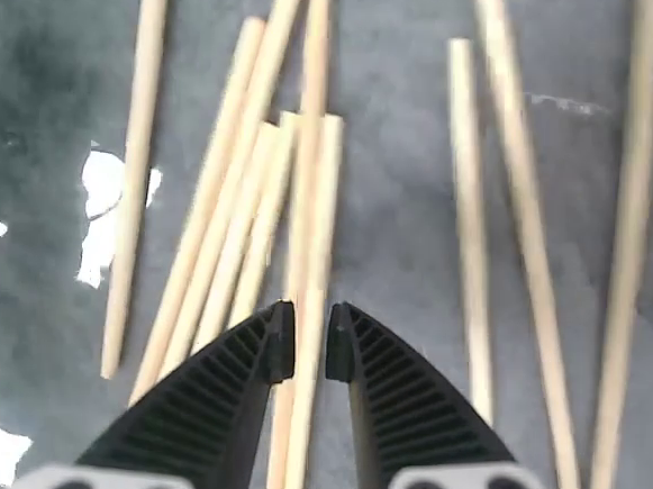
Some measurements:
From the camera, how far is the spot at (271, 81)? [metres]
Approximately 0.126 metres.
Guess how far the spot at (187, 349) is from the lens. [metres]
About 0.147 metres from the camera.
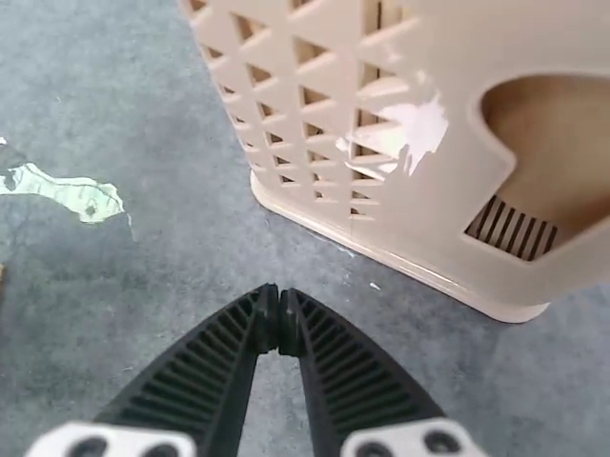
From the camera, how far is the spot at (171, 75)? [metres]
Approximately 0.234 metres.
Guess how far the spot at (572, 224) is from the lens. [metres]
About 0.111 metres from the camera.
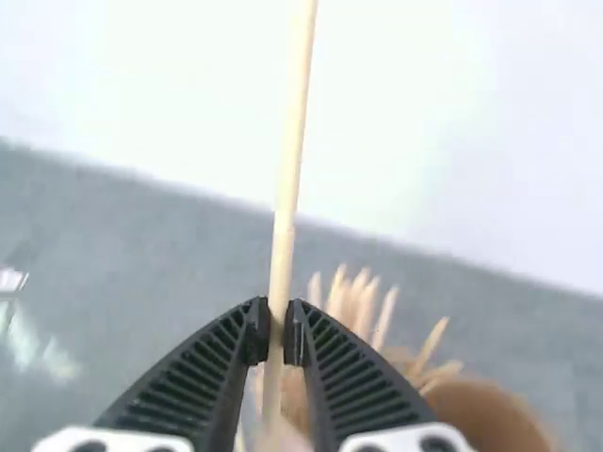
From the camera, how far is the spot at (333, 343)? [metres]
Approximately 0.104 metres.
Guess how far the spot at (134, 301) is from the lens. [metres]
About 0.404 metres from the camera.
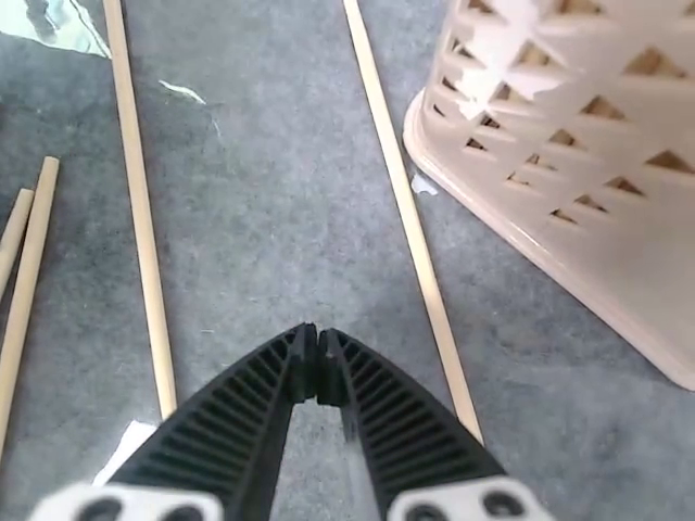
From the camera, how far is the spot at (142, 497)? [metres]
Approximately 0.072 metres.
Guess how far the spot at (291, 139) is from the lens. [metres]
About 0.174 metres from the camera.
